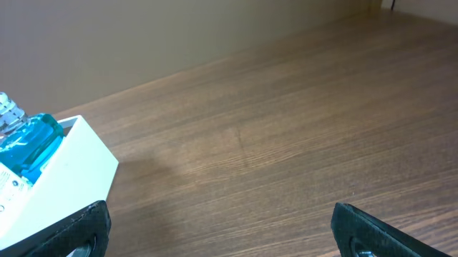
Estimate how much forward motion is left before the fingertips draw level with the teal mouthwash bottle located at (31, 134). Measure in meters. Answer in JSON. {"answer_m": 0.152}
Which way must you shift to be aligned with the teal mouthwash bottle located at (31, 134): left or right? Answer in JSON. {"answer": "left"}
